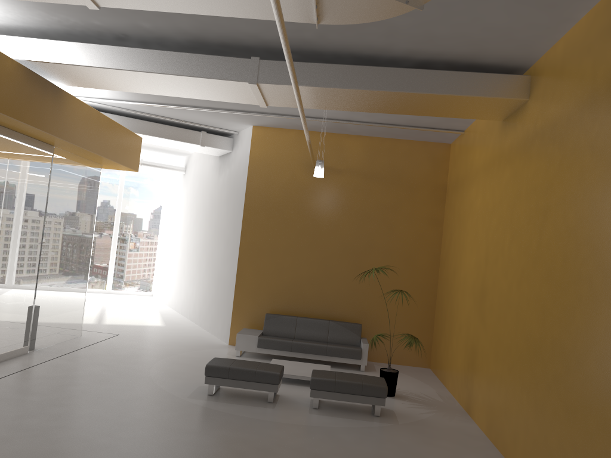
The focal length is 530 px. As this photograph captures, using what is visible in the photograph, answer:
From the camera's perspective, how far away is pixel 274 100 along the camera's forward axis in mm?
7125

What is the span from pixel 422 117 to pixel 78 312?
713 cm

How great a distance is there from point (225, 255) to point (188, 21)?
6210mm

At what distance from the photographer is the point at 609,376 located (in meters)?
3.88

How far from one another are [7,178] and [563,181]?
6985 mm

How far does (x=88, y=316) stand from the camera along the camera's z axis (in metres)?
12.4

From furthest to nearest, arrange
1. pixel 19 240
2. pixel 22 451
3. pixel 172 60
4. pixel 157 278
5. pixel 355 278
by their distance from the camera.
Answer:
pixel 157 278 > pixel 355 278 > pixel 19 240 > pixel 172 60 > pixel 22 451

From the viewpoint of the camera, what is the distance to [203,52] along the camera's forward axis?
6.97m

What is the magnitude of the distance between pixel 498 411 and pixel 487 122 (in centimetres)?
421

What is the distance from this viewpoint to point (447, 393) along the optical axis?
8.55m

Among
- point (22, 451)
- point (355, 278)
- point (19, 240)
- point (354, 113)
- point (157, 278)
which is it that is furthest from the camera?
point (157, 278)

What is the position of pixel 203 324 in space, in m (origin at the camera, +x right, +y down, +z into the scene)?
(-2.37, 2.22, 12.35)

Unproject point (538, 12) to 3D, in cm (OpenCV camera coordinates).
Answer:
(220, -204, 499)

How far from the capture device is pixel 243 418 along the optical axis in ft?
20.5

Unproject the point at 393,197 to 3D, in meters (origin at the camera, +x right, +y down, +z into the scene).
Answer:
(1.77, -0.64, 10.65)

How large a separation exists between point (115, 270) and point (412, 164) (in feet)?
36.3

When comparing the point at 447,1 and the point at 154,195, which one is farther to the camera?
the point at 154,195

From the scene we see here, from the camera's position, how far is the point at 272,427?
603 centimetres

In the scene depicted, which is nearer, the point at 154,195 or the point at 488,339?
the point at 488,339

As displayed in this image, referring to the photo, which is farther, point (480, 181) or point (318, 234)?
point (318, 234)

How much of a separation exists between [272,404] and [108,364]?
2.84 meters

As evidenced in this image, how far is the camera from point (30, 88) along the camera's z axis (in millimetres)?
6826

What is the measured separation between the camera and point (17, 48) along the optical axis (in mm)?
6634
